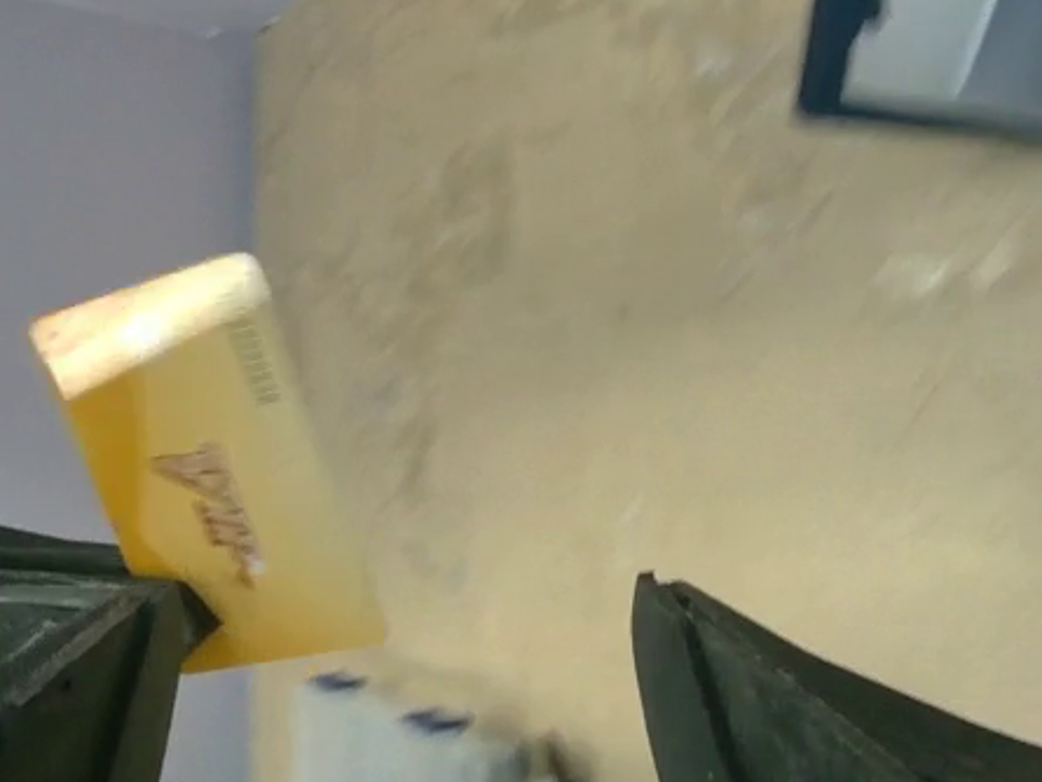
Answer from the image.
How long would the credit card be if I held it up to a ruler? No need to be exact.
=> Approximately 0.08 m.
